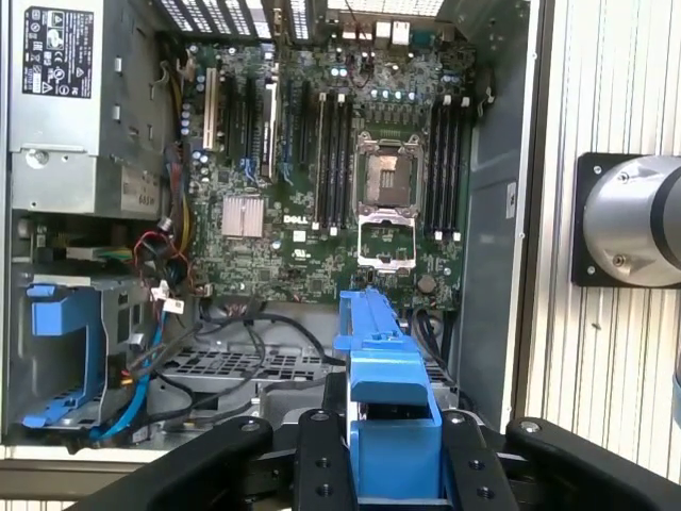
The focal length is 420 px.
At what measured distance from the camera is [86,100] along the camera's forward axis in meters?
0.318

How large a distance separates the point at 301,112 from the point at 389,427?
0.422 meters

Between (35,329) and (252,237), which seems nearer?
(35,329)

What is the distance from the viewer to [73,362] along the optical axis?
0.403 metres

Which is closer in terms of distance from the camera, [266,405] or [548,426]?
[548,426]

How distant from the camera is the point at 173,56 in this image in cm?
42.8

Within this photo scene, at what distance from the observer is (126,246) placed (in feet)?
1.457

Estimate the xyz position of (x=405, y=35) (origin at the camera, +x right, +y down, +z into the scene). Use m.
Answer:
(0.069, -0.237, 0.440)

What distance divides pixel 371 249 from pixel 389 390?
1.234ft

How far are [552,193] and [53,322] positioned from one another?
0.535m

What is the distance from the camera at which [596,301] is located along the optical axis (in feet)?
1.702

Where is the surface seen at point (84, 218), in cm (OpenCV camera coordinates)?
(-24.0, -4.0, 39.2)

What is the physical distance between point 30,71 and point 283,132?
22.7 centimetres

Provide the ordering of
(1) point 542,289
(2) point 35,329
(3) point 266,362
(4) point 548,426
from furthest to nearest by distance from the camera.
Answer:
1. (1) point 542,289
2. (3) point 266,362
3. (2) point 35,329
4. (4) point 548,426

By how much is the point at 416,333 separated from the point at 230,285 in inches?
8.86

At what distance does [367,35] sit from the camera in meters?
0.453

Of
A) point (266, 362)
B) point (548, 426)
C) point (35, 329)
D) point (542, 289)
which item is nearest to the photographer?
point (548, 426)

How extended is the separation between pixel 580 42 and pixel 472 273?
1.044 ft

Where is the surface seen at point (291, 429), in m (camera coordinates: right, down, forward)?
(-0.013, 0.044, 0.111)

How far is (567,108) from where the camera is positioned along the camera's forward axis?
0.507 m

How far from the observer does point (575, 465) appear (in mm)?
95

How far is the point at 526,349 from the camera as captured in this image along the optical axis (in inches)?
13.14

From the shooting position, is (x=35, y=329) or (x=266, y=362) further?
(x=266, y=362)
